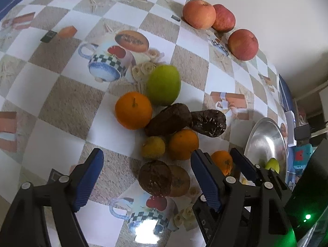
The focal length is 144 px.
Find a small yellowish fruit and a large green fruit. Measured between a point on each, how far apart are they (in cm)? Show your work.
Small yellowish fruit: pixel (153, 147), depth ≈ 14.1 cm
Large green fruit: pixel (163, 85), depth ≈ 15.4 cm
Offset in the image plane ≈ 6.6 cm
Depth offset = 15.4 - 14.1 = 1.3 cm
Straight-line distance = √(offset in the image plane² + depth offset²) = √(6.6² + 1.3²) = 6.7 cm
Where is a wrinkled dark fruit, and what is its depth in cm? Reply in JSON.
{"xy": [209, 126], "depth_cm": 16.8}
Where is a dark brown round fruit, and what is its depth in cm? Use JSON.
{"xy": [155, 177], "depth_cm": 12.5}
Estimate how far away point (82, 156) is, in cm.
13.7
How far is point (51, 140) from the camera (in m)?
0.131
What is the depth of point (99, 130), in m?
0.152
